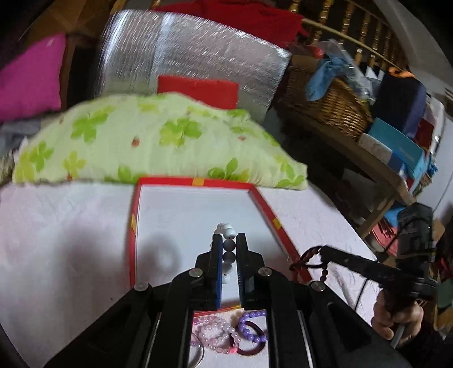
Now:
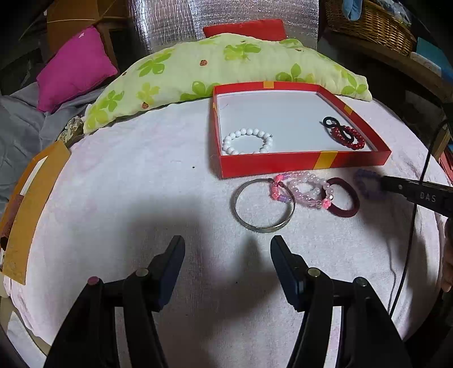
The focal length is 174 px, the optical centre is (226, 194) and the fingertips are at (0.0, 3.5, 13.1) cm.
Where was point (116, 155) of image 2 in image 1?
[38, 248]
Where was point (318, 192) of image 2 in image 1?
[226, 338]
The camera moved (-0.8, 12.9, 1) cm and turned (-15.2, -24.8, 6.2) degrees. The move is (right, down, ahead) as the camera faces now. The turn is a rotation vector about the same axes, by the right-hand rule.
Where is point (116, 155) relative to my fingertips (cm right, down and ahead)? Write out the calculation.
Match in image 1: (38, 248)
Lens distortion: too large to triangulate
Depth ≈ 26.1 cm
Right of the camera ≈ -19.7 cm
Down from the camera ≈ -6.9 cm
Offset = (right, down, depth) - fingertips = (-19.7, -6.9, 26.1) - (0.0, 3.5, 13.1) = (-19.7, -10.4, 13.0) cm
Would the fingertips close on that exact spot? no
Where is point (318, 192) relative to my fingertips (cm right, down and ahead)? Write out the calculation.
Match in image 1: (226, 338)
Lens distortion: too large to triangulate
Depth ≈ 17.4 cm
Right of the camera ≈ 10.2 cm
Down from the camera ≈ -0.2 cm
Offset = (right, down, depth) - fingertips = (10.2, -0.2, 17.4) - (0.0, 3.5, 13.1) = (10.2, -3.7, 4.3) cm
Would the fingertips close on that exact spot? no
